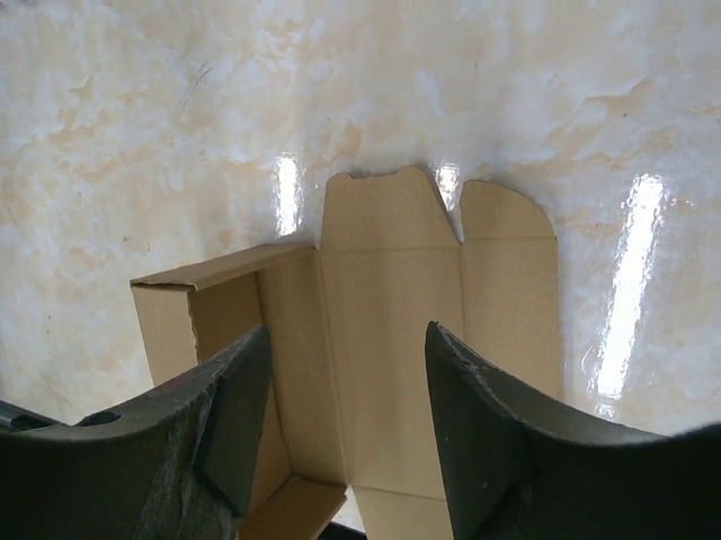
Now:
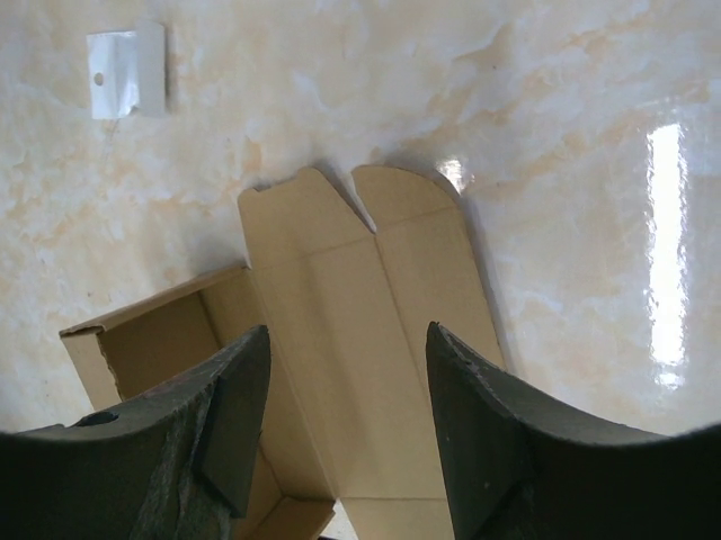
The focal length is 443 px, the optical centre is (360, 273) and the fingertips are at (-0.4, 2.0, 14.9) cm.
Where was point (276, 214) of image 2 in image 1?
[365, 204]
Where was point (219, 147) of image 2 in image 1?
[315, 124]
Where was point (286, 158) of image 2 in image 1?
[387, 151]
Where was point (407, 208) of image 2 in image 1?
[504, 228]
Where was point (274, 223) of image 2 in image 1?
[359, 212]
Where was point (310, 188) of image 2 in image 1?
[409, 187]
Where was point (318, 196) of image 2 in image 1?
[415, 197]
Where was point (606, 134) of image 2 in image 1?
[713, 201]
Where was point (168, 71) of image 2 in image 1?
[278, 35]
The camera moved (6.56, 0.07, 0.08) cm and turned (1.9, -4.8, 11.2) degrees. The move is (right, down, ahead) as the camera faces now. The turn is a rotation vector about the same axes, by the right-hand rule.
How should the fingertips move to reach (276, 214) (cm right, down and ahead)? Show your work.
In image 1: (365, 204)
Lens distortion: small
Corrected for the turn = (365, 204) rotated by (-1.9, 4.8, -11.2) degrees = (390, 215)
Parallax in x = 390 - 276 = 114 px
Pixels from centre = 390 - 360 = 30 px
Depth = (focal length * move right - pixels from centre * move ahead) / parallax = (443 * 6.56 - 30 * 0.08) / 114 = (2906.08 - 2.4) / 114 = 2903.68 / 114 = 25.5 cm
Right of the camera = (x - centre x) * depth / focal length = (276 - 360) * 25.5 / 443 = -4.8 cm
Down from the camera = (y - centre y) * depth / focal length = (214 - 273) * 25.5 / 443 = -3.4 cm
Offset = (right, down, depth) - fingertips = (-4.8, -3.4, 25.5) - (-0.4, 2.0, 14.9) = (-4.4, -5.4, 10.6) cm
If I closed now, would that point be between the fingertips? no
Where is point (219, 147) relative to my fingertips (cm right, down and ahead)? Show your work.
In image 1: (315, 124)
Lens distortion: small
Corrected for the turn = (315, 124) rotated by (-1.9, 4.8, -11.2) degrees = (326, 149)
Parallax in x = 326 - 219 = 107 px
Pixels from centre = 326 - 360 = -34 px
Depth = (focal length * move right - pixels from centre * move ahead) / parallax = (443 * 6.56 - (-34) * 0.08) / 107 = (2906.08 - (-2.72)) / 107 = 2908.8 / 107 = 27.2 cm
Right of the camera = (x - centre x) * depth / focal length = (219 - 360) * 27.2 / 443 = -8.7 cm
Down from the camera = (y - centre y) * depth / focal length = (147 - 273) * 27.2 / 443 = -7.7 cm
Offset = (right, down, depth) - fingertips = (-8.7, -7.7, 27.2) - (-0.4, 2.0, 14.9) = (-8.3, -9.7, 12.3) cm
If I closed now, would that point be between the fingertips? no
